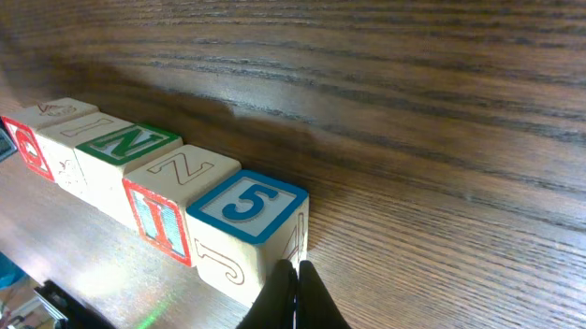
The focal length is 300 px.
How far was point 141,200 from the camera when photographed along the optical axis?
104 millimetres

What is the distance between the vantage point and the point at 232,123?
10.9cm

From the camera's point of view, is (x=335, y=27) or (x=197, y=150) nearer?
(x=335, y=27)

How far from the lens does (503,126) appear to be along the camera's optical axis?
66mm

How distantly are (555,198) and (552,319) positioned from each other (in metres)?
0.037

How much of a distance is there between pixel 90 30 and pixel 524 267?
0.578 feet

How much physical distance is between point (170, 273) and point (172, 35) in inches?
6.13

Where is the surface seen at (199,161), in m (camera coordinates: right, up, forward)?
(-0.035, 0.001, 0.115)

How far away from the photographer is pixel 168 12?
0.101 m

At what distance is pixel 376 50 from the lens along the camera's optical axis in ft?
0.239

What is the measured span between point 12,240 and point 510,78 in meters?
0.645

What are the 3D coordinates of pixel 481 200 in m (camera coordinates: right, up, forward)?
(0.047, -0.009, 0.076)

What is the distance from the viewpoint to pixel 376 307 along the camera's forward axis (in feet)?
0.367

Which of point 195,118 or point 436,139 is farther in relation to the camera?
point 195,118

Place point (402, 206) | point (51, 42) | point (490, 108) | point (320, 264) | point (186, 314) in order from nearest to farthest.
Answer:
point (490, 108) < point (402, 206) < point (320, 264) < point (51, 42) < point (186, 314)

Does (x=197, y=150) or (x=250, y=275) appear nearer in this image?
(x=250, y=275)

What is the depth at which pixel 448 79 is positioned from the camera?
0.222ft

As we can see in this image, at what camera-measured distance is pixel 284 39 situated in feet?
0.276

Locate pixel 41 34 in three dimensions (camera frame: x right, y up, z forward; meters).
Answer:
(-0.126, 0.065, 0.151)

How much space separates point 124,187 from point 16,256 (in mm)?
612

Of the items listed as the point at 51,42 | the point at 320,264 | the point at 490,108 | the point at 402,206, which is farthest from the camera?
the point at 51,42

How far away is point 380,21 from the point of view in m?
0.070

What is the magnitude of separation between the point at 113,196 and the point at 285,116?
75 millimetres
